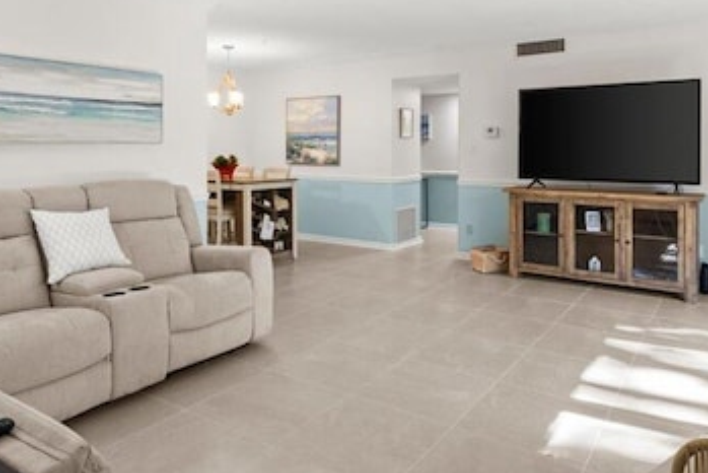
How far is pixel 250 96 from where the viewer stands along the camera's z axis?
312 inches

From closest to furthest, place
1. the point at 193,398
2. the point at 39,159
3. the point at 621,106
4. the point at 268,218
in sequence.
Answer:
the point at 193,398 → the point at 39,159 → the point at 621,106 → the point at 268,218

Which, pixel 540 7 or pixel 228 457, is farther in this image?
pixel 540 7

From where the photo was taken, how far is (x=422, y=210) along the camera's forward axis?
885 cm

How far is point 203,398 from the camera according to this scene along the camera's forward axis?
2995 millimetres

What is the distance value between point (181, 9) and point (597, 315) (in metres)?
3.81

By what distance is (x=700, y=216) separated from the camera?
4946mm

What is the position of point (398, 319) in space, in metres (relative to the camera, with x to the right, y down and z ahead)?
(0.33, 0.58, 4.23)

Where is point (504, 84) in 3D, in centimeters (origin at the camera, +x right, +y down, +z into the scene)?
(158, -161, 587)

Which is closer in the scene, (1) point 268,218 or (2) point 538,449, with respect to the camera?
(2) point 538,449

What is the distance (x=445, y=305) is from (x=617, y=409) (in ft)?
6.19

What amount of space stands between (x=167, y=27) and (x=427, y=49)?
3.10 metres

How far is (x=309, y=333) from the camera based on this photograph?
394 centimetres

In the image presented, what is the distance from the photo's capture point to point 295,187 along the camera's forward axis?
6466 mm

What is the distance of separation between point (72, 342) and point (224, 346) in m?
0.90

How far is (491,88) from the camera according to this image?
5955 mm

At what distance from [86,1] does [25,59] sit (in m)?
0.58

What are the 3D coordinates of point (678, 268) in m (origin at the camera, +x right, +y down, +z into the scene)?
(2.62, 0.24, 4.62)

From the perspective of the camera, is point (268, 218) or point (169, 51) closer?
point (169, 51)

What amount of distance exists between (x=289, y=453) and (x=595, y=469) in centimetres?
120

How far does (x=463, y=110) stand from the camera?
20.4 ft

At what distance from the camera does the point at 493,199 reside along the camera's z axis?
612cm

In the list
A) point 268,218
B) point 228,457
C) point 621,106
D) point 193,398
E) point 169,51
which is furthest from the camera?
point 268,218
